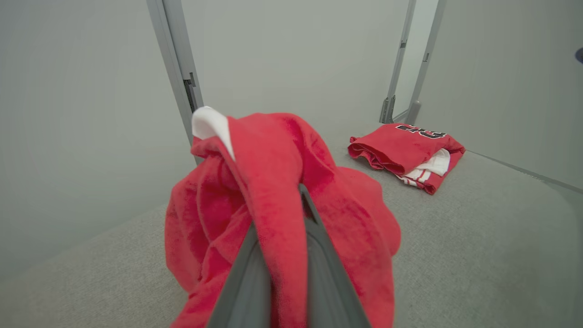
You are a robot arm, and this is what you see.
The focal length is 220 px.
Let me know how far beyond the spot at pixel [463, 254] the spot at pixel [120, 127] sits along the viewing direction. 21.0 centimetres
Let me know how far beyond the spot at pixel [283, 233] the spot at pixel [383, 98] sits along the viewing direction. 110.7 centimetres
Let me know how far beyond the spot at pixel [503, 232] the spot at pixel [174, 47] sits along the viewing direction. 19.3 centimetres
What distance is there between the spot at pixel [463, 254] and the spot at pixel [283, 233]? 30.6 centimetres
The spot at pixel [247, 142] is how far from the camera? 9.7 centimetres
What distance separates the spot at pixel [247, 142] from the spot at pixel [174, 47]? 54.6 centimetres
